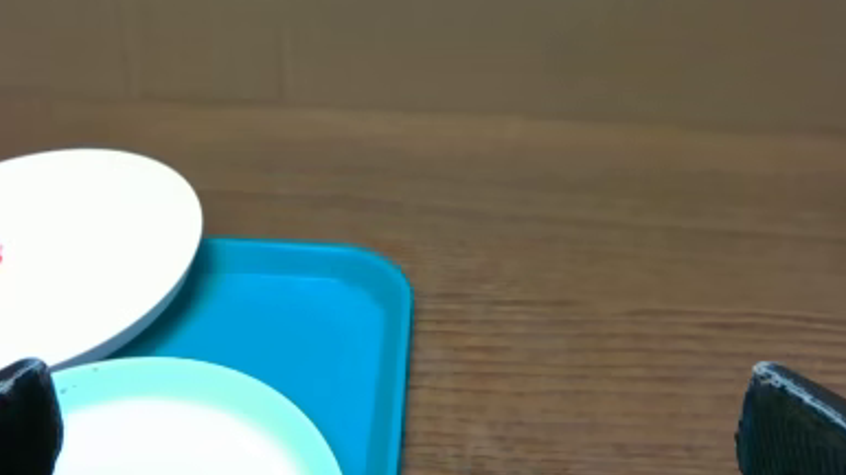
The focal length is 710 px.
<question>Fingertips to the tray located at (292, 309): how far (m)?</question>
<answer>about 0.303 m</answer>
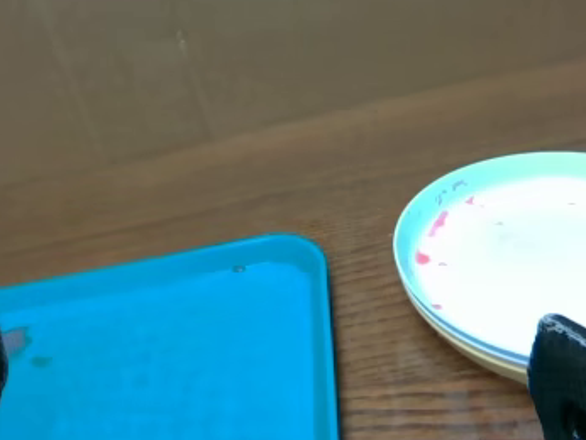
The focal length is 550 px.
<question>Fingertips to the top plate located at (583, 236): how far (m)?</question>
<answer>about 0.317 m</answer>
